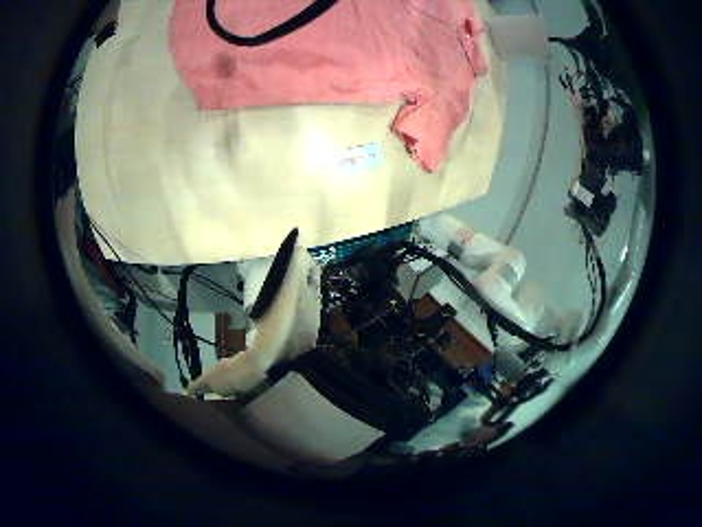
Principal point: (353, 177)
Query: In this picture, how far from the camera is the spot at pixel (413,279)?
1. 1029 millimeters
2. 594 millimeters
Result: 1
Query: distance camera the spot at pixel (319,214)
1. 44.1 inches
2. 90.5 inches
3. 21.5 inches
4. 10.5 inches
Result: 4
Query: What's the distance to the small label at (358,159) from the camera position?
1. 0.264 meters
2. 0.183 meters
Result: 1
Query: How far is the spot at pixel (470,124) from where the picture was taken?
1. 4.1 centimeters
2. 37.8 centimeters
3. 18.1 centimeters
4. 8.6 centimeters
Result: 2
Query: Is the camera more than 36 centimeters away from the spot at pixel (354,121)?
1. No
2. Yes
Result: 1
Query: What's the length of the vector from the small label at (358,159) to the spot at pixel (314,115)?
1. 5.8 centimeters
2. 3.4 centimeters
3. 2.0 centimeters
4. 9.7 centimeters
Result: 4
